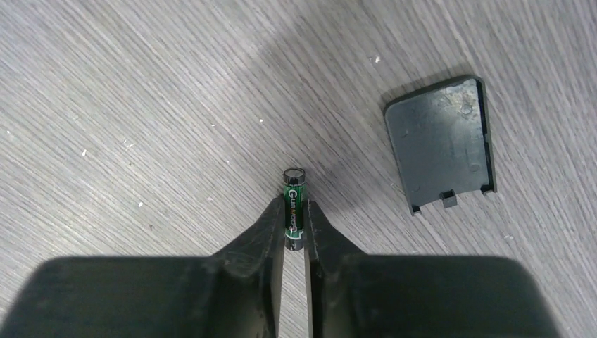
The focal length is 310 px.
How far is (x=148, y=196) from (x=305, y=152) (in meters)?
0.082

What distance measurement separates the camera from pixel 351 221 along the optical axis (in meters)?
0.155

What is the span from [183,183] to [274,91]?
65 mm

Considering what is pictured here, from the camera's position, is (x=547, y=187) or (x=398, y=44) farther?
(x=547, y=187)

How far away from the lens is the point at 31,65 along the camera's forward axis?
4.84 inches

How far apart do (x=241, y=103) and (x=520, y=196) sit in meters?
0.138

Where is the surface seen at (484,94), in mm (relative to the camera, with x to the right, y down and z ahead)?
(70, -29, 115)

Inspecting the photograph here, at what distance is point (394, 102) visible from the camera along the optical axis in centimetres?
12.1

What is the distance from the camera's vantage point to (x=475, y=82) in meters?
0.117

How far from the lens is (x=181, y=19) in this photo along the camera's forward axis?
0.372ft

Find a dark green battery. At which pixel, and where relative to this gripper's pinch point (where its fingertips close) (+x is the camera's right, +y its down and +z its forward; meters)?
[293,201], offset (0.000, -0.003, -0.008)

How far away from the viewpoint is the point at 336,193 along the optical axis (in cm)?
14.8

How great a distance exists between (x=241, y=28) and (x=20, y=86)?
3.88 inches

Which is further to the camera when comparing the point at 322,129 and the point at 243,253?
the point at 322,129

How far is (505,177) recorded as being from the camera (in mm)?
141

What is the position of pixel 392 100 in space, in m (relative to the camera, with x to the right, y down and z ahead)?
(0.038, -0.029, 0.125)

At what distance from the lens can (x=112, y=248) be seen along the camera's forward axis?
169 millimetres

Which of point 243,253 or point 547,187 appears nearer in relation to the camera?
point 243,253
